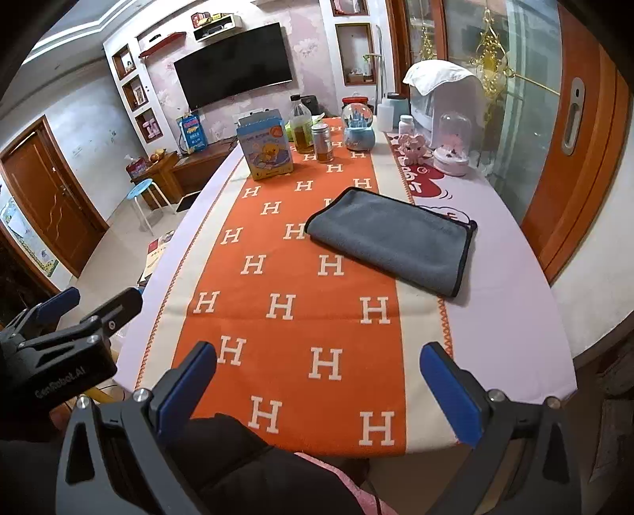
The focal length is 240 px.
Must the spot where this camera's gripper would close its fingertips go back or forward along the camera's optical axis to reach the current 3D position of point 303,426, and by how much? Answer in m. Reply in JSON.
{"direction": "forward", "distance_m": 0.139}

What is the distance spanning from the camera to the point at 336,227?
1.478ft

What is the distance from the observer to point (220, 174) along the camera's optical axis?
2.460 feet

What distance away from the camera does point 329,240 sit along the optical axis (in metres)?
0.437

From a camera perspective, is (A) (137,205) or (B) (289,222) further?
(A) (137,205)

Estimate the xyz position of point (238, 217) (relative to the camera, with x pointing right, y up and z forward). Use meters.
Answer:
(-0.194, 0.136, 0.561)

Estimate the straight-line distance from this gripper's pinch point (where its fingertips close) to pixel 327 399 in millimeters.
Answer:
205

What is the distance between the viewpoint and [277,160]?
2.041 feet

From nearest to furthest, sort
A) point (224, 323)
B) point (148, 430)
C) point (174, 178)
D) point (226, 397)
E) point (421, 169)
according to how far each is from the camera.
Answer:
1. point (148, 430)
2. point (226, 397)
3. point (224, 323)
4. point (421, 169)
5. point (174, 178)

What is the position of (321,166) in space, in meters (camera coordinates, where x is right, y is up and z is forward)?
(0.010, 0.305, 0.652)

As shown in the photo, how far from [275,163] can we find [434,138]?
1.598 ft

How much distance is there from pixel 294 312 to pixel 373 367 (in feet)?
0.488

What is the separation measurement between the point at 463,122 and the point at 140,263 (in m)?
2.397

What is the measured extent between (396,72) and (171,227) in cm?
230.0

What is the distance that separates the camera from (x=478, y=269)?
368 mm

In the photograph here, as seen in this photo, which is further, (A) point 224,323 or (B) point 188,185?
(B) point 188,185

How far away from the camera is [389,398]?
275mm

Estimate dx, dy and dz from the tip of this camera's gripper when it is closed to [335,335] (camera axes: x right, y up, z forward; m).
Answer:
(0.025, -0.054, 0.215)

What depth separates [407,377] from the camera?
288 millimetres

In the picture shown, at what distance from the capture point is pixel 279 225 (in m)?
0.514

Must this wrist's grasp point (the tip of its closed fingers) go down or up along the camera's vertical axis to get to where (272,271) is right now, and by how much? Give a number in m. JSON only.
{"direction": "up", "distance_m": 0.039}

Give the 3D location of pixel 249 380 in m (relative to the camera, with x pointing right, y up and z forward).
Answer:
(-0.100, -0.155, 0.318)

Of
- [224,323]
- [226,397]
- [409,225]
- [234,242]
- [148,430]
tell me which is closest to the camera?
[148,430]

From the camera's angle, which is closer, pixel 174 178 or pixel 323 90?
pixel 323 90

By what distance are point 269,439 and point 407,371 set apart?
0.206m

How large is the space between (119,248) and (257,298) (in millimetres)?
2678

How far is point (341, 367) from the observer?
313mm
